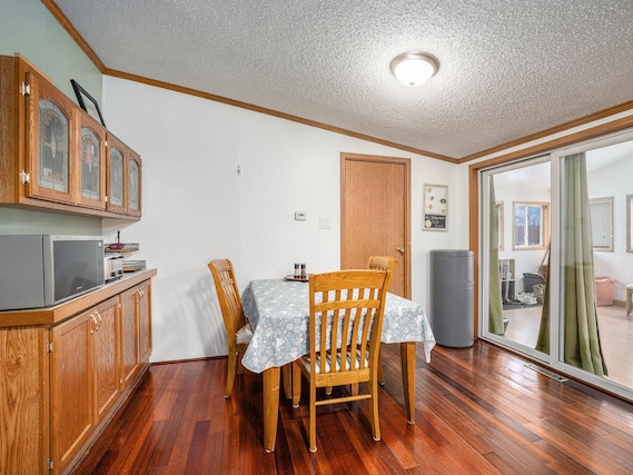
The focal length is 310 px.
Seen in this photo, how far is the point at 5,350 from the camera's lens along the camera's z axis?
1.29 m

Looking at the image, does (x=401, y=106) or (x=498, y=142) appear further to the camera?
(x=498, y=142)

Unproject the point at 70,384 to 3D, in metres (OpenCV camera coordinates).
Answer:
(-1.15, 0.69, 1.48)

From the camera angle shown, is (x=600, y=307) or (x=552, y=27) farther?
(x=600, y=307)

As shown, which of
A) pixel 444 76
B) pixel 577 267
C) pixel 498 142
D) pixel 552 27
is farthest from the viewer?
pixel 498 142

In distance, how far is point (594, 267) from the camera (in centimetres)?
244

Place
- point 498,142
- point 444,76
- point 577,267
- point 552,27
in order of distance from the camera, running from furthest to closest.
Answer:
point 498,142 → point 577,267 → point 444,76 → point 552,27

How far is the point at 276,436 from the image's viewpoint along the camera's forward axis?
1824 mm

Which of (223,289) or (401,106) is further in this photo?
(401,106)

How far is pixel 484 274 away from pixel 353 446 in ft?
8.70

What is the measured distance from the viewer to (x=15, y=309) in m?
1.31

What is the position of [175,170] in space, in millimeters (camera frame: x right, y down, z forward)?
(-1329, -628, 2961)

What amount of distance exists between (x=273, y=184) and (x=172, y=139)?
3.32 ft

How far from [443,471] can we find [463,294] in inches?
80.5

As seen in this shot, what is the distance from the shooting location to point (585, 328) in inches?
98.3

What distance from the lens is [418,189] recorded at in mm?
3650

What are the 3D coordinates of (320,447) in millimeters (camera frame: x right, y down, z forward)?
(26, 1163, 1721)

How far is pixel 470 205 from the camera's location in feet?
12.0

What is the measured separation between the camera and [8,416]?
1.29 meters

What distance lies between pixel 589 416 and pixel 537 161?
213 cm

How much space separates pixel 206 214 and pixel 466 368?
2.78 meters

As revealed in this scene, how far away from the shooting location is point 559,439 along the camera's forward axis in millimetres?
1754

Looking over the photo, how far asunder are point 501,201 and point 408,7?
259 centimetres
